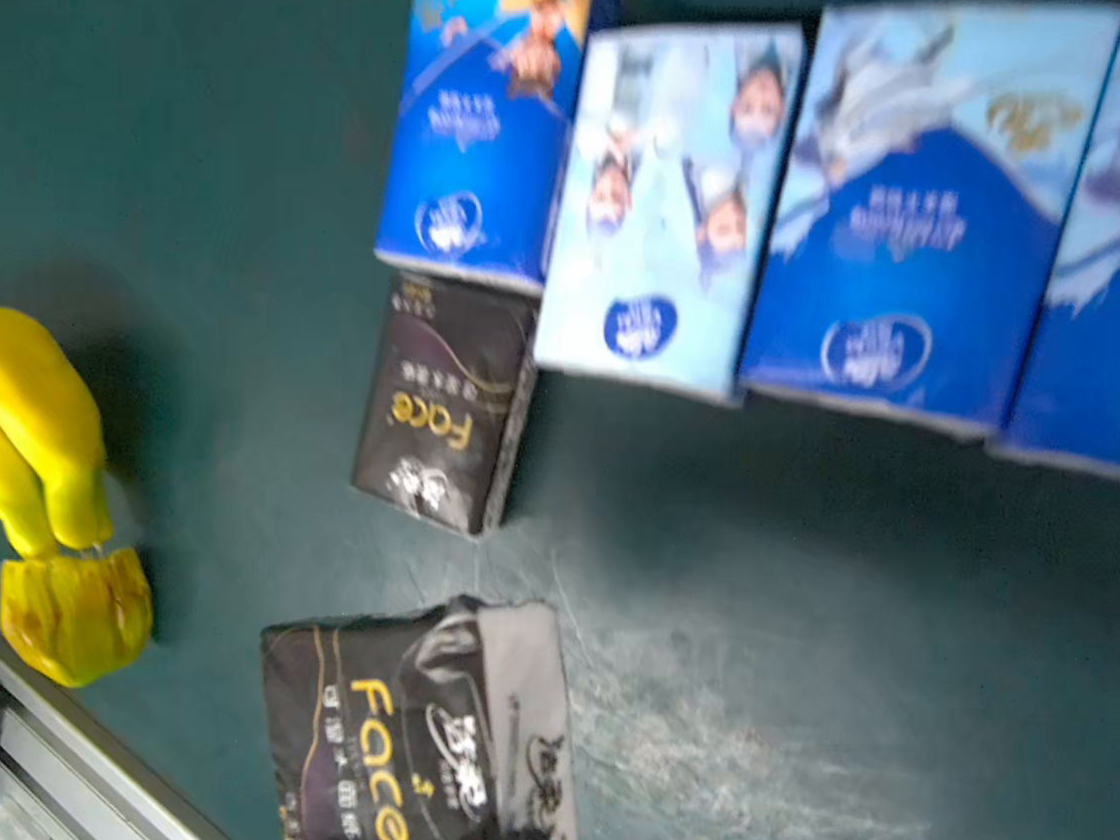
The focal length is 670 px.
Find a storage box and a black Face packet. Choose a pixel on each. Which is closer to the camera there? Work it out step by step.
Storage box: pixel (671, 181), depth ≈ 16.1 cm
Black Face packet: pixel (418, 710), depth ≈ 10.0 cm
Compare the depths: 10.0 < 16.1
Closer to the camera: black Face packet
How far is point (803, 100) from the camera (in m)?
0.152
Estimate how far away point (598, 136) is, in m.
0.169
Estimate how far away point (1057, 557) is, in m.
0.154
